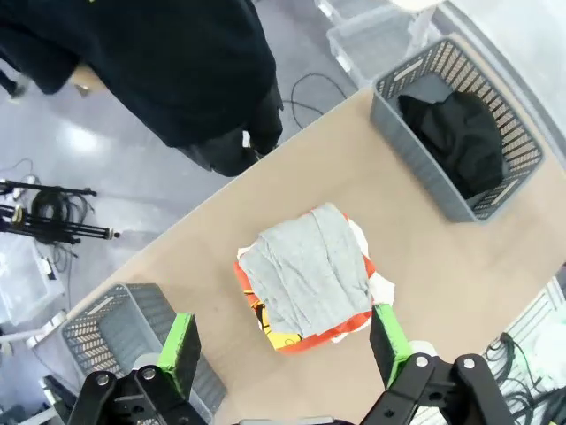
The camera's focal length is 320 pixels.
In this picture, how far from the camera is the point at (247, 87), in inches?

25.0 inches

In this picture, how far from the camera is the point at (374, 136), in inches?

23.7 inches

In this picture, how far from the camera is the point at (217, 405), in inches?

19.6 inches

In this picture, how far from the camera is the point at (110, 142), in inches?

65.0 inches

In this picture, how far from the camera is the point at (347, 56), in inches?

54.7 inches

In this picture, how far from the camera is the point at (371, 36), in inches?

58.8 inches

